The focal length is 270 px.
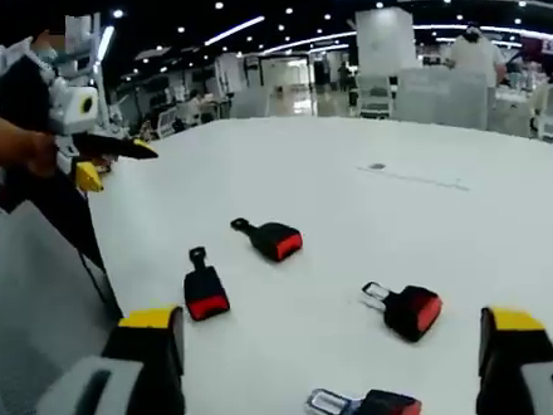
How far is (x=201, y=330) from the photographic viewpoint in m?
0.28

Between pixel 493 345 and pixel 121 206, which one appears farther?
pixel 121 206

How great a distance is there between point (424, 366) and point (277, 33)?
22.191 ft

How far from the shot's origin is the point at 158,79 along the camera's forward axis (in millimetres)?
5524

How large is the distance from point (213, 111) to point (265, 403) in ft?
17.37

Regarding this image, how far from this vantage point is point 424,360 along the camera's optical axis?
0.19 meters

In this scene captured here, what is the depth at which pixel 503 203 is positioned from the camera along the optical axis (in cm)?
37.5

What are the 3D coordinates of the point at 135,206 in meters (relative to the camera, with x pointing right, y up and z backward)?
(-0.382, -0.002, -0.646)

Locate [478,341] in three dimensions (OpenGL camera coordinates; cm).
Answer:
(19.0, -13.8, -18.2)

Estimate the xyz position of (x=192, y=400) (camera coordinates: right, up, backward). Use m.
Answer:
(-0.087, -0.180, -0.195)

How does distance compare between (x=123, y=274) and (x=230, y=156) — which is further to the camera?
(x=230, y=156)

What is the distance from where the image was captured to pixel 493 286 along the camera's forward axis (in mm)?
232

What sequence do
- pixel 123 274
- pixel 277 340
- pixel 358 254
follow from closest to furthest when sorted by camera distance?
pixel 277 340, pixel 358 254, pixel 123 274

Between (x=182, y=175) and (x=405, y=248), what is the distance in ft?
2.26

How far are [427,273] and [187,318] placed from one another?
0.30 metres

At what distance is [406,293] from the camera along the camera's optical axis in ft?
0.78

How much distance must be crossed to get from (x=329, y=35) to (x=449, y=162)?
5.95 m

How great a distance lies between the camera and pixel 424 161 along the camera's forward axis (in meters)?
0.62

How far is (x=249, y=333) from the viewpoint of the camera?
0.865 feet

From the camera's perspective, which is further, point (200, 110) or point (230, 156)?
point (200, 110)

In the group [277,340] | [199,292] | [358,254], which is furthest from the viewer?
[358,254]

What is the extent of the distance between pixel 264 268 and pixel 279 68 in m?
6.15

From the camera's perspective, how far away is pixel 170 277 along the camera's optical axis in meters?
0.37
